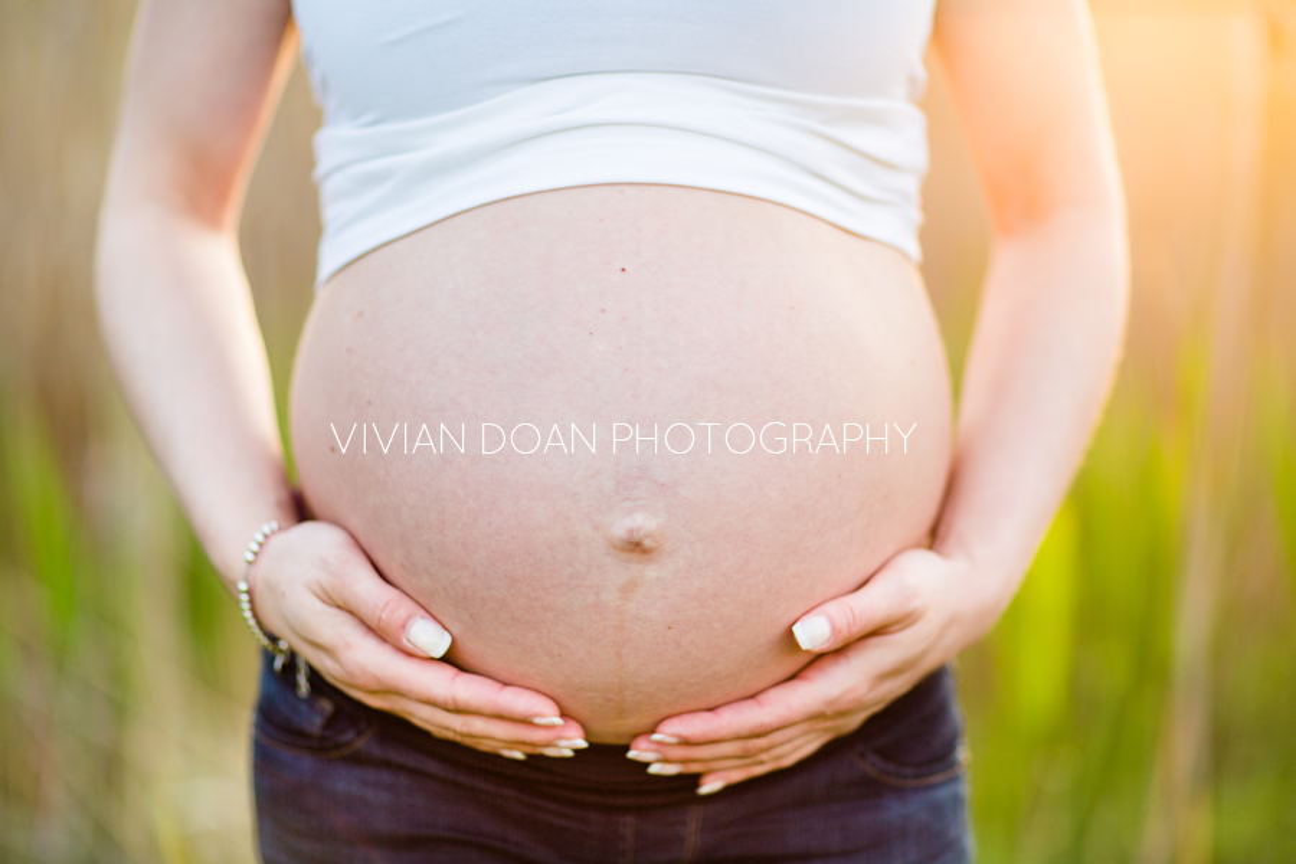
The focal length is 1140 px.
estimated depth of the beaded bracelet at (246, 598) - 52.8 cm.
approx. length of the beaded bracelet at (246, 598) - 6.6 cm.
